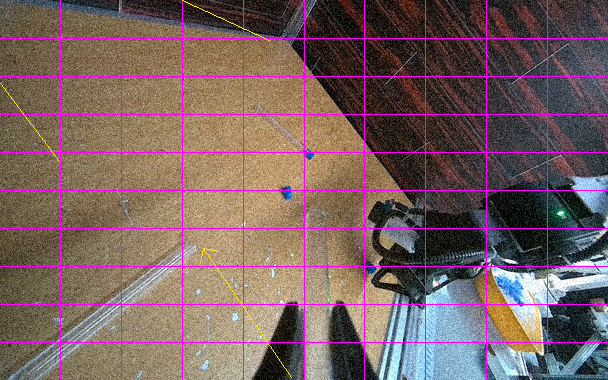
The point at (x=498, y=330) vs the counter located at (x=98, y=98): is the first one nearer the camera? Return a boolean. false
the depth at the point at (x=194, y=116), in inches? 14.1 inches
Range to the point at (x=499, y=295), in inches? 26.0 inches
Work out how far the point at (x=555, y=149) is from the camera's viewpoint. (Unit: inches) 22.1 inches
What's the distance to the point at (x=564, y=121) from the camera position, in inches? 21.0 inches
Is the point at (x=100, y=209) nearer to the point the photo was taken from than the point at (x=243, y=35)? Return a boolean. true
